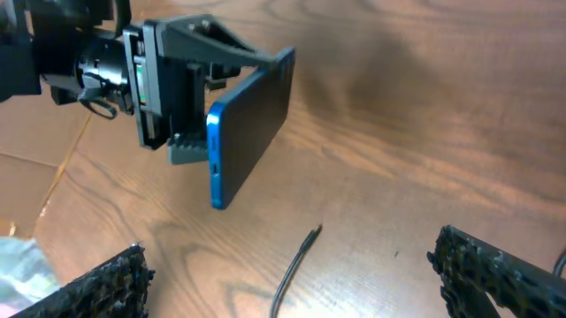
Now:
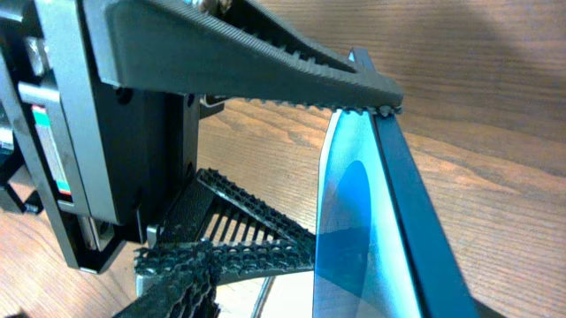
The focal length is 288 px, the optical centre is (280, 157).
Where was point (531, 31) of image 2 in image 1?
[533, 78]
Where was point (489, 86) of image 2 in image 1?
[494, 121]
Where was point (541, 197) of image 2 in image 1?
[532, 217]
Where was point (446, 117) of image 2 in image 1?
[455, 145]
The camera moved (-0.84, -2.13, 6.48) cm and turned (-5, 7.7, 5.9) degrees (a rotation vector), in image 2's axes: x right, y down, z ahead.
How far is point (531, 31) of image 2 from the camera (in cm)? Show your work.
Same point in image 1: (533, 78)
Lens distortion: small
With the camera's turn undone = (533, 78) rotated by (5, -7.7, -5.9) degrees = (468, 37)
Parallax in x = 468 - 531 = -63 px
Pixels from centre = 468 - 280 = 188 px
Depth = (focal length · move right - pixels from centre · move ahead) / parallax = (288 · (-0.84) - 188 · 6.48) / (-63) = (-241.92 - 1218.24) / (-63) = -1460.16 / (-63) = 23.2 cm
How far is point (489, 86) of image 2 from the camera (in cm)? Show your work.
Same point in image 1: (494, 121)
Lens distortion: small
With the camera's turn undone = (494, 121) rotated by (5, -7.7, -5.9) degrees = (437, 81)
Parallax in x = 437 - 489 = -52 px
Pixels from centre = 437 - 280 = 157 px
Depth = (focal length · move right - pixels from centre · move ahead) / parallax = (288 · (-0.84) - 157 · 6.48) / (-52) = (-241.92 - 1017.36) / (-52) = -1259.28 / (-52) = 24.2 cm
